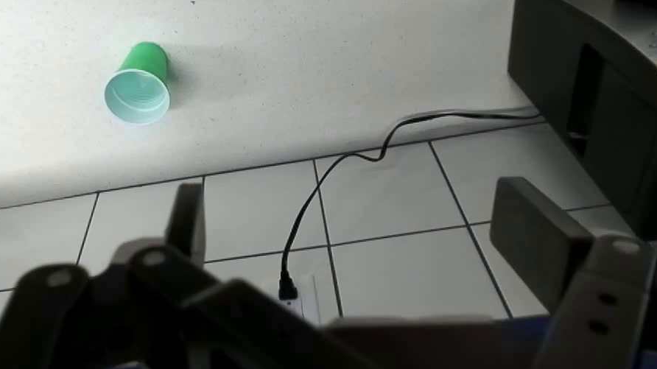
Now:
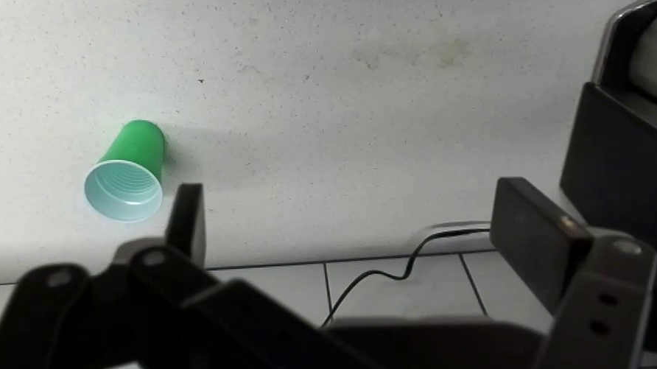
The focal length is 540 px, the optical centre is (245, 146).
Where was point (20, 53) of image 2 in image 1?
out of view
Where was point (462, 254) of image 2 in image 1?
[430, 141]
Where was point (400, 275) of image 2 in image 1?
[375, 157]
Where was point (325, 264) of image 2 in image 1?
[314, 161]
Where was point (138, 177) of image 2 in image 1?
[148, 86]
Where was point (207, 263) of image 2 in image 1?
[213, 168]
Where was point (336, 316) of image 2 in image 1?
[325, 198]
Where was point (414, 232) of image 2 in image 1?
[387, 124]
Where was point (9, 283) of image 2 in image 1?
[46, 201]
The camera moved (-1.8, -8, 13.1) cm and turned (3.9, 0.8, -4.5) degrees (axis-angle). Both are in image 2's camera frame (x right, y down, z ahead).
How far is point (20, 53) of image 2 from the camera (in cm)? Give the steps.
Same point in image 1: out of view, so can't triangulate
Depth by eye ≈ 65.4 cm
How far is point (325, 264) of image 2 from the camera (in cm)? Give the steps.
Same point in image 1: (314, 161)
Lens distortion: small
Corrected for the turn = (314, 161) rotated by (-3.9, -0.8, 4.5) degrees = (304, 203)
Disparity in y = 203 - 264 = -61 px
Pixels from centre = 203 - 146 = 57 px
Depth = (focal length * move down - pixels from centre * move ahead) / disparity = (540 * (-8) - 57 * 13.1) / (-61) = (-4320 - 746.7) / (-61) = -5066.7 / (-61) = 83.1 cm
